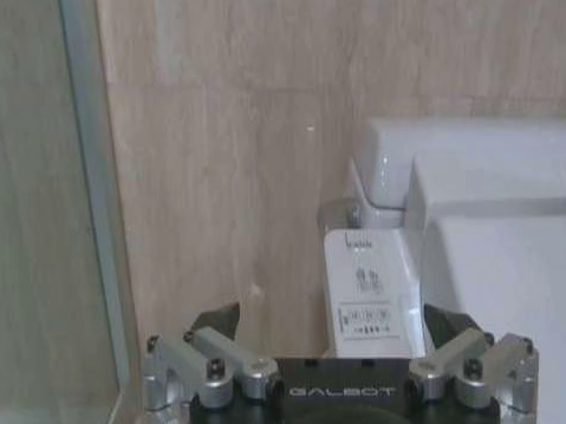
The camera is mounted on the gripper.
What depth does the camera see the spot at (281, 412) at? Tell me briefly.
Maybe 13.6 cm.

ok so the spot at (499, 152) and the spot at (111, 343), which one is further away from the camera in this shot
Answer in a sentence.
It would be the spot at (111, 343).

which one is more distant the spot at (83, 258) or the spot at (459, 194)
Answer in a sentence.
The spot at (83, 258) is the farther one.

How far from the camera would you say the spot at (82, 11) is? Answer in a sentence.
The camera is 54.5 cm from the spot at (82, 11).

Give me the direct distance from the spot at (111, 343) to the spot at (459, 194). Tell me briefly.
roughly 61.7 cm

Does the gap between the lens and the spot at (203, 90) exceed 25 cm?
yes

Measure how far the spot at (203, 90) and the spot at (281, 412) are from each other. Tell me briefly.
Somewhere around 51.8 cm.

